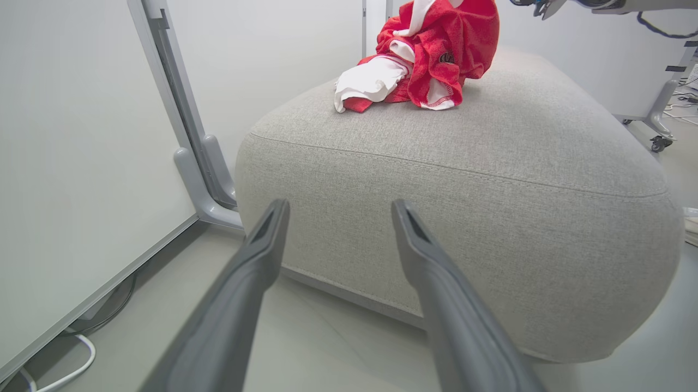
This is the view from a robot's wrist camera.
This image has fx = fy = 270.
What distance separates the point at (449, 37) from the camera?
about 0.343 m
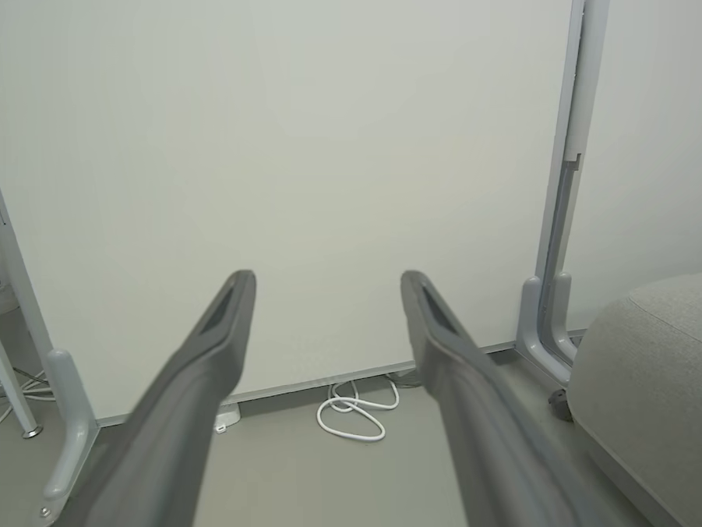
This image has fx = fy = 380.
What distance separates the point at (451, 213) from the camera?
about 0.745 m
